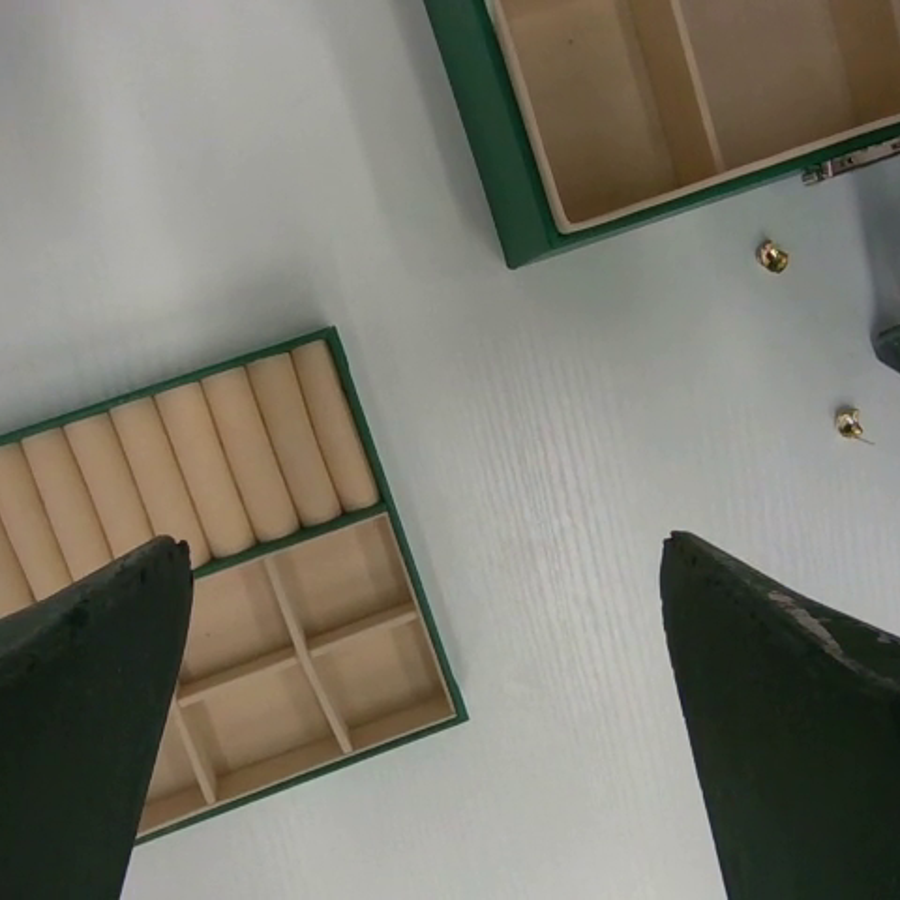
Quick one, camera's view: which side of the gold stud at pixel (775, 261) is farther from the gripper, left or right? right
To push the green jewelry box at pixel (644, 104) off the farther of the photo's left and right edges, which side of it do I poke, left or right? right
